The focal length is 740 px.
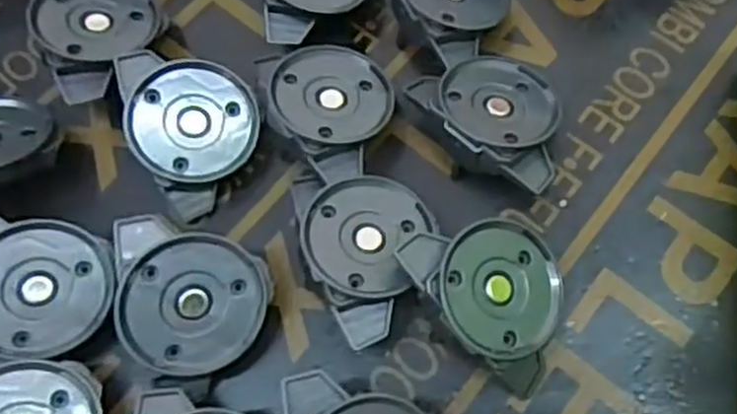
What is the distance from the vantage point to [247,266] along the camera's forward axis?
0.830 ft

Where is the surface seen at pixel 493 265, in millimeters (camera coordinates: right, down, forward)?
(41, 18, 235)

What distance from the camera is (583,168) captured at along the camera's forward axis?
259 millimetres

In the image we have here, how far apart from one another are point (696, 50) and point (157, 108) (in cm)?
19.8

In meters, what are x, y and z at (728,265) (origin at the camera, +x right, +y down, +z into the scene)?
(0.122, 0.020, 0.237)

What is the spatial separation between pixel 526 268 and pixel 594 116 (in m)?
0.067

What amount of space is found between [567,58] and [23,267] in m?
0.198

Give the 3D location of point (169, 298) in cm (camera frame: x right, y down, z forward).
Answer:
(-5.9, 2.7, 24.9)

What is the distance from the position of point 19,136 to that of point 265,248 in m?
0.098

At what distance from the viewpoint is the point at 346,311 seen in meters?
0.238

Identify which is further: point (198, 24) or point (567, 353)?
point (198, 24)

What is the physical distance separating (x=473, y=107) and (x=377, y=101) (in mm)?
37

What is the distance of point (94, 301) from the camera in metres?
0.267

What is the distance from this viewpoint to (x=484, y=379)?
0.795 ft

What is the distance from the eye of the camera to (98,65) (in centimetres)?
29.0

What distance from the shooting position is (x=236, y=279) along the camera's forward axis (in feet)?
0.830

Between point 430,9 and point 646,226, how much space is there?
110 millimetres

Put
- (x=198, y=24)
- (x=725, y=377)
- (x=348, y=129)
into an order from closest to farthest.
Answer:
(x=725, y=377) < (x=348, y=129) < (x=198, y=24)

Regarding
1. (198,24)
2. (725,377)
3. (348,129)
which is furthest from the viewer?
(198,24)

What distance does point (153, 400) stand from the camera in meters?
0.245

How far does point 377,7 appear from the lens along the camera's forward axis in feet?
0.978

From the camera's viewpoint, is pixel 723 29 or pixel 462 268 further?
pixel 723 29

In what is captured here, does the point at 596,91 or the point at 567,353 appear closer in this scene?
the point at 567,353
